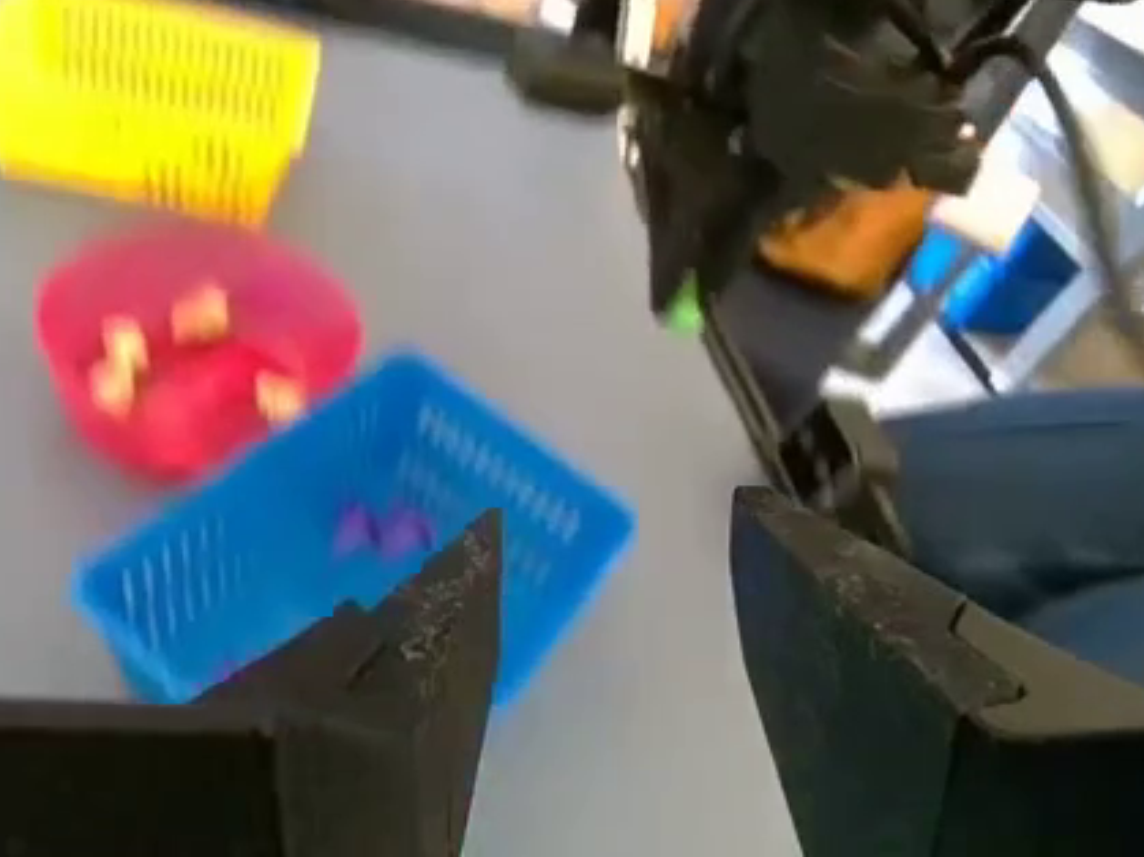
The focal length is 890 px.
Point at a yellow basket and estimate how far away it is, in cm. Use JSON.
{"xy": [140, 55], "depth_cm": 49.4}
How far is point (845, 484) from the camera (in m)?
0.405
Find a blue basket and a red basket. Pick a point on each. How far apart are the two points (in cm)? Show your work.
Blue basket: pixel (225, 574), depth ≈ 30.3 cm
Red basket: pixel (285, 323), depth ≈ 39.6 cm
Difference across the image ≈ 9.2 cm
Depth difference = 39.6 − 30.3 = 9.3 cm
Distance = √(difference across the image² + depth difference²) = √(9.2² + 9.3²) = 13.1 cm
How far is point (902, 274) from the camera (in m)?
1.263
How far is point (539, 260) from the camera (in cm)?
53.2
